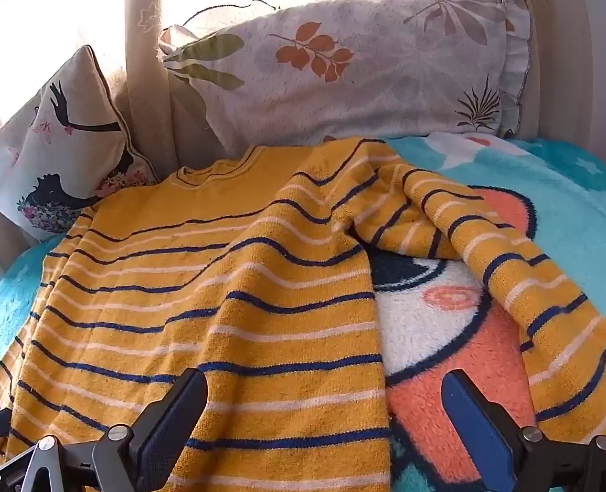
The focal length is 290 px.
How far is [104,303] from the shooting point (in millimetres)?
213

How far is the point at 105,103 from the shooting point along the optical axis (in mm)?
286

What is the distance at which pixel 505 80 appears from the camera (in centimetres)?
28.3

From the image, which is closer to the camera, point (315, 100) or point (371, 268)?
point (371, 268)

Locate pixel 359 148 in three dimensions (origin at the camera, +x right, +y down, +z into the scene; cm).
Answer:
(4.9, -8.9, 25.0)

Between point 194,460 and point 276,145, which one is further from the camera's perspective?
point 276,145

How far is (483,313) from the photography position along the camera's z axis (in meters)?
0.149

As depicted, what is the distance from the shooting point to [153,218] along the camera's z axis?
0.305 meters

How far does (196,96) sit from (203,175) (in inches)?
4.29

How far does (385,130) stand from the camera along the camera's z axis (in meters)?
0.347

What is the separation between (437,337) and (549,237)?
0.145 m

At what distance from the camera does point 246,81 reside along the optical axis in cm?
30.4

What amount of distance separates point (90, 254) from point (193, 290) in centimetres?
18.2

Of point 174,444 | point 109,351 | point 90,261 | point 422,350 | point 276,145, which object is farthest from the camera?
point 276,145

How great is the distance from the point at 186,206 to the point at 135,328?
158 millimetres

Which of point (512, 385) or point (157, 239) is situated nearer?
point (512, 385)

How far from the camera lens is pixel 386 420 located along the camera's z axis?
0.110 m

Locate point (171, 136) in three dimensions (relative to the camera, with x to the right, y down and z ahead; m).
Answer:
(-0.205, -0.176, 0.405)

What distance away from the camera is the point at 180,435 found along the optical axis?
76 mm

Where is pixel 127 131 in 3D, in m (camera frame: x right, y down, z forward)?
(-0.256, -0.175, 0.351)

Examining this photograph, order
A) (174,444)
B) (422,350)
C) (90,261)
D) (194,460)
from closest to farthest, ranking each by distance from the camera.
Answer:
(174,444) < (194,460) < (422,350) < (90,261)

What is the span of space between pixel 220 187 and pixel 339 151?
0.139 metres
